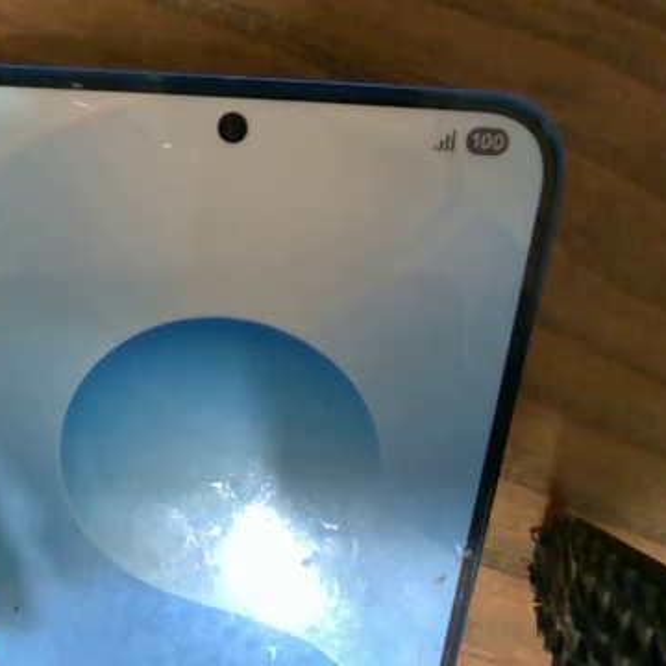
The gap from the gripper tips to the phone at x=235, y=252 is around 49 mm.
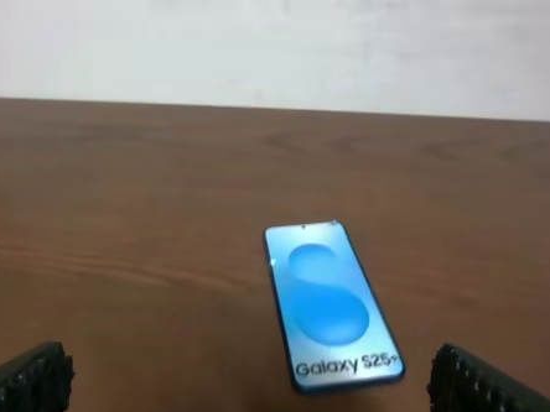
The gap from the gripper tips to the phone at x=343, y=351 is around 191 mm.
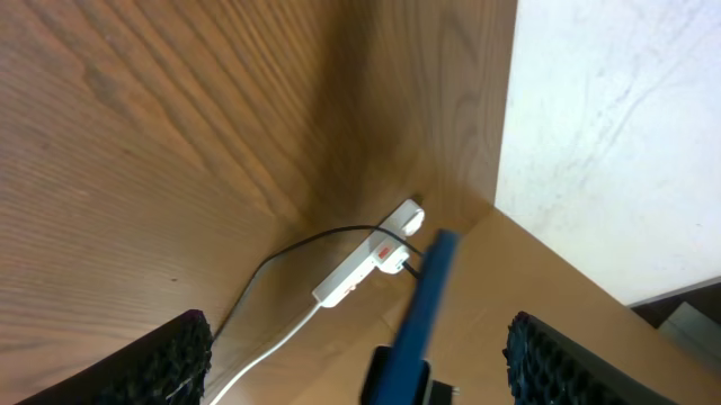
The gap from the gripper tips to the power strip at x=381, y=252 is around 424 mm.
